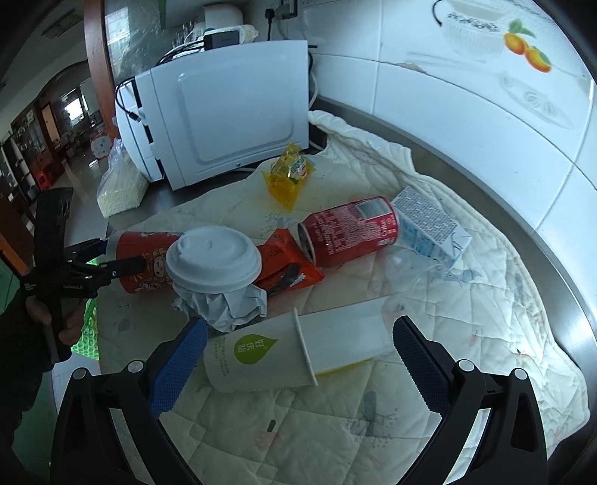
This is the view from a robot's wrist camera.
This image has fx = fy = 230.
(1) Give the pixel coordinates of a microwave. If something is missing from the image, reply null.
Solution: [231, 112]
(2) Find the quilted mat and give the pixel. If something is missing from the image, reply null.
Solution: [429, 429]
(3) Which one is farther, camera-wise: the white paper cup at [257, 354] or the spot at [468, 210]? If something is missing from the image, reply null.
Solution: spot at [468, 210]
(4) Could you estimate how far the spot at [424, 115] is from the camera? Report lengths in metres. Just the number.
Solution: 0.259
(5) What's the z-distance of the spot at [179, 157] from the camera? Report lengths in metres. Just the number.
Solution: 0.340
